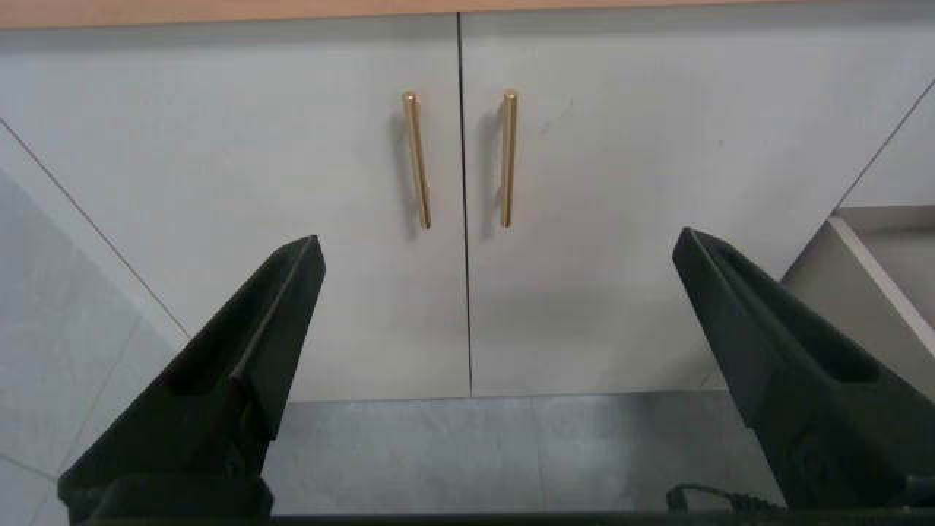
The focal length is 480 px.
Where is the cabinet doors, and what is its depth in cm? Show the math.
Pixel: (292, 176)
Edges: (90, 220), (458, 205)
Apparent size = √((458 − 90)² + (220 − 205)²) = 368 px
Actual size ≈ 36.9 cm
Depth = focal length × actual size / apparent size = 480 × 36.9 / 368 = 48.1 cm
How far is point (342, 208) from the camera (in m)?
0.471
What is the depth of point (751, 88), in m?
0.387
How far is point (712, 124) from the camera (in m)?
0.412
